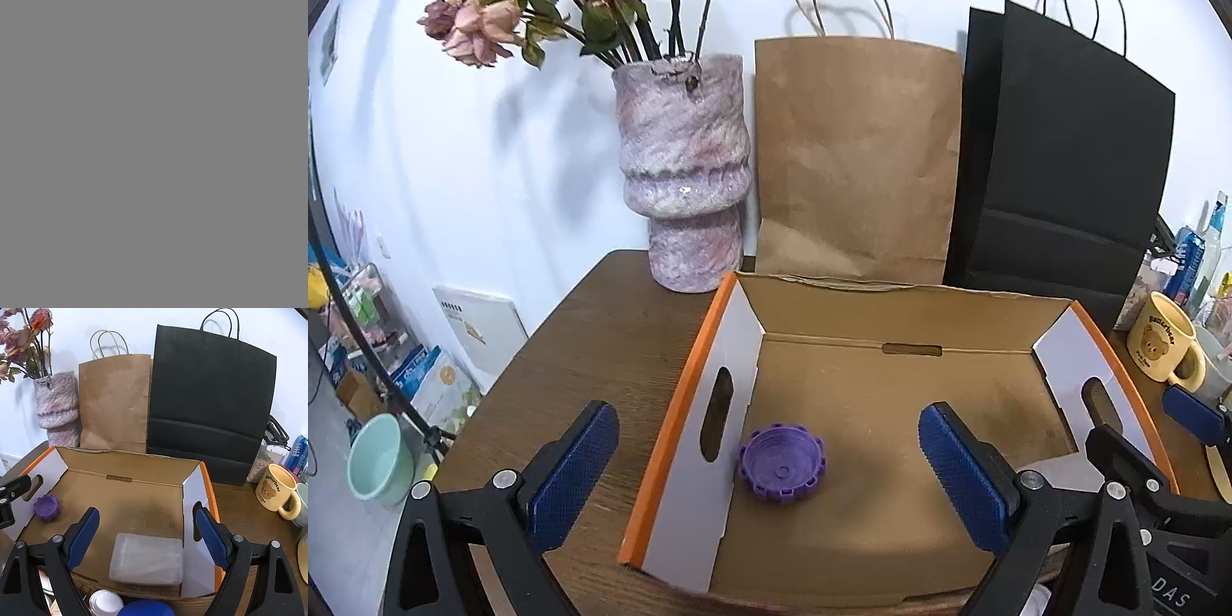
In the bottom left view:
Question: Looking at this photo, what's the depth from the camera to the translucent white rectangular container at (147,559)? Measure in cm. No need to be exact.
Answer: Roughly 14 cm from the viewpoint.

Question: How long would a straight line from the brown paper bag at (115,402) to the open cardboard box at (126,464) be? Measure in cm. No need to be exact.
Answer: Around 15 cm.

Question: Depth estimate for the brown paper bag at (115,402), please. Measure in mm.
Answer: Maybe 314 mm.

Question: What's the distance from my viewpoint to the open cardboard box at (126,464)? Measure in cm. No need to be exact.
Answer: Roughly 29 cm.

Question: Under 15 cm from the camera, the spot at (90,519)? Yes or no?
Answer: yes

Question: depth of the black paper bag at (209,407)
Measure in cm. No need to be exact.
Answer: Somewhere near 25 cm.

